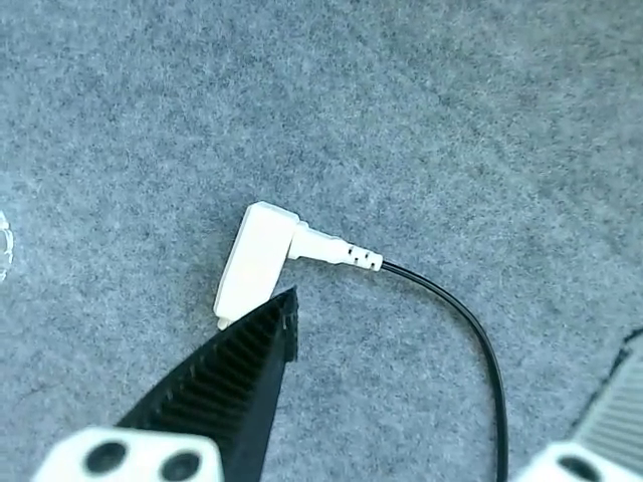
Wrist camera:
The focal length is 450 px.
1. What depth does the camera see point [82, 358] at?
Roughly 0.212 metres from the viewpoint.
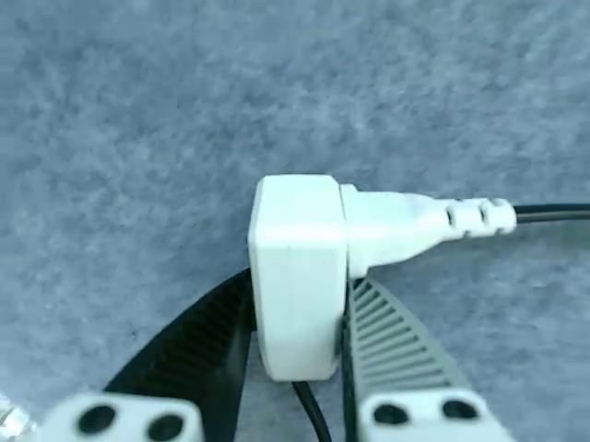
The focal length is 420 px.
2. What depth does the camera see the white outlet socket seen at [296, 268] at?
Roughly 0.094 metres from the viewpoint.
